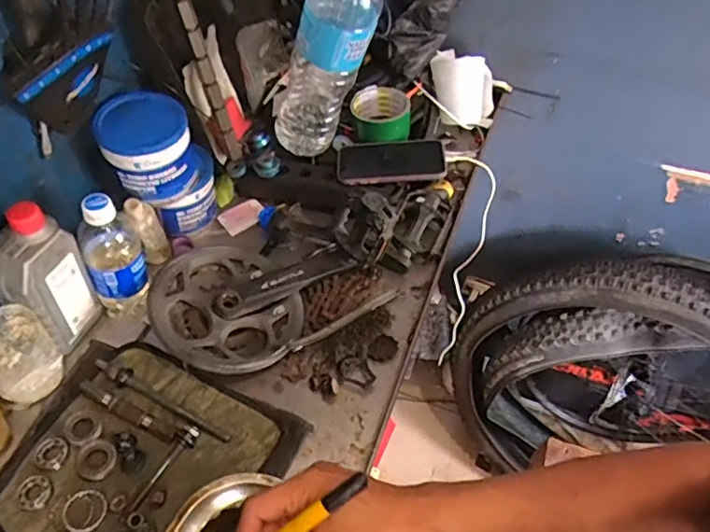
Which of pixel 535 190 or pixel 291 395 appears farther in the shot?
pixel 535 190

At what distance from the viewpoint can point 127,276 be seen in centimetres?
64.9

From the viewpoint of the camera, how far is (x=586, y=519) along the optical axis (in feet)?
1.269

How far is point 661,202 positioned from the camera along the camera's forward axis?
42.33 inches

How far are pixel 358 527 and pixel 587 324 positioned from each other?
34.12 inches

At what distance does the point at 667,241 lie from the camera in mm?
1129

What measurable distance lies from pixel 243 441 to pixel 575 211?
0.858 meters

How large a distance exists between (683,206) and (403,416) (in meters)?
0.864

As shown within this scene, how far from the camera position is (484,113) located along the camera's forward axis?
941 millimetres

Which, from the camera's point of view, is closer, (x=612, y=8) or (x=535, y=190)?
(x=612, y=8)

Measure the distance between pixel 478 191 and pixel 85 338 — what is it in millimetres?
739

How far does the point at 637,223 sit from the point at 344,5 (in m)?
0.775

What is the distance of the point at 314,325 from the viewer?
0.682m

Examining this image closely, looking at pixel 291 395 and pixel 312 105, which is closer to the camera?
pixel 291 395

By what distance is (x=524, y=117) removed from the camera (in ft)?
3.329

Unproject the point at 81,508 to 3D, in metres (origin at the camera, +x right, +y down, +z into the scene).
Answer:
(-0.262, 0.232, 0.537)

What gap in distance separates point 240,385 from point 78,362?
0.621ft

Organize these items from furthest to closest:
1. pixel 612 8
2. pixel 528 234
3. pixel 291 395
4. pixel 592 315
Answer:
pixel 528 234
pixel 592 315
pixel 612 8
pixel 291 395

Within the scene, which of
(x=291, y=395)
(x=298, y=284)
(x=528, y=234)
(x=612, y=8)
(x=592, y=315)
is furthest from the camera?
(x=528, y=234)

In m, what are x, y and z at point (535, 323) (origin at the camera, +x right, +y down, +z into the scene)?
(0.382, 0.121, 1.185)

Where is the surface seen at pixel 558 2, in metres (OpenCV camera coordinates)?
(0.301, -0.391, 0.830)

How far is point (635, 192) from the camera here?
3.543 feet

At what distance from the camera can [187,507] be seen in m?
0.516
